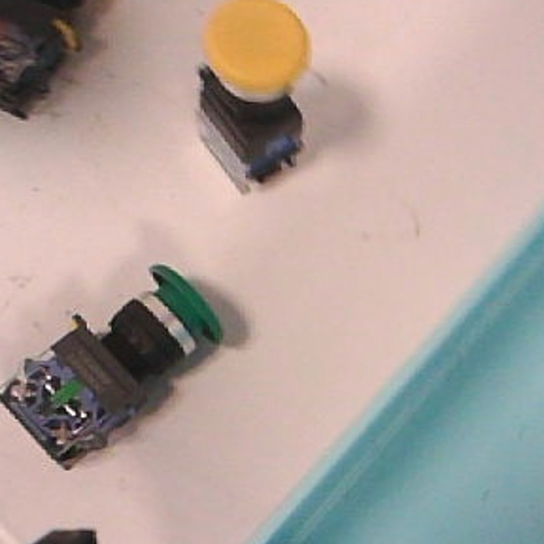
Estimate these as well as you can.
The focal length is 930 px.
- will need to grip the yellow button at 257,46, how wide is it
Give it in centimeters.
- approx. 3.6 centimeters
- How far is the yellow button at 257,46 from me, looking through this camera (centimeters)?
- approx. 32.4 centimeters
